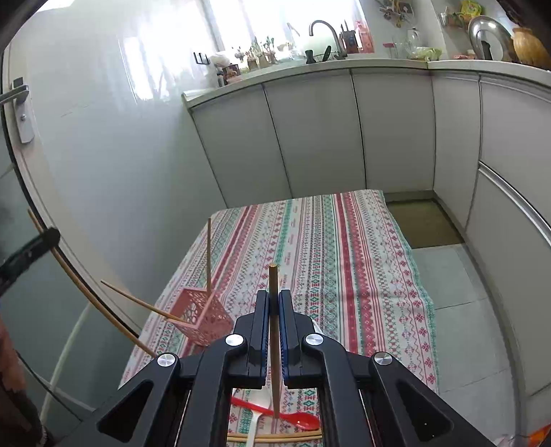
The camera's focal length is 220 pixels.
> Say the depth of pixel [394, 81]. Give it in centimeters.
74.9 cm.
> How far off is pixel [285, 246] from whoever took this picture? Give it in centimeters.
56.3 cm.
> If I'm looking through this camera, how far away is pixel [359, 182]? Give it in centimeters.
108.7 cm.
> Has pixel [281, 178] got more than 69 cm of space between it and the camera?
Yes.
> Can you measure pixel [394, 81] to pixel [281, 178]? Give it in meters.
0.777 m.
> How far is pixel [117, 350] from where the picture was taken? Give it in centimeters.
39.1 cm.
